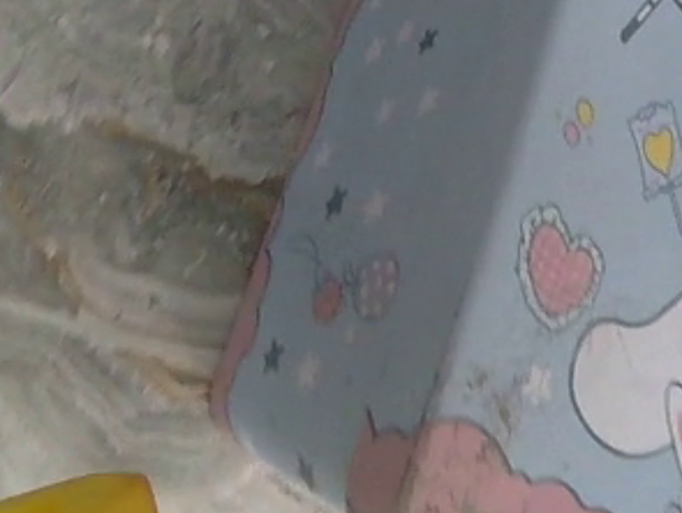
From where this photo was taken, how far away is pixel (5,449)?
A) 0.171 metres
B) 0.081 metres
A
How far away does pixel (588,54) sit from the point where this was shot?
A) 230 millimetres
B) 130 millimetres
B
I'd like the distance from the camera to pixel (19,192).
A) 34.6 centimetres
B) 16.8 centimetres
B
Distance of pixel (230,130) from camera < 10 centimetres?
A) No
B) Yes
A
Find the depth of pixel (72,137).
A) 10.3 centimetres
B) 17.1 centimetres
B
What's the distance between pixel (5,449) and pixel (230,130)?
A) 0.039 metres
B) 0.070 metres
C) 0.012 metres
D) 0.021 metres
B
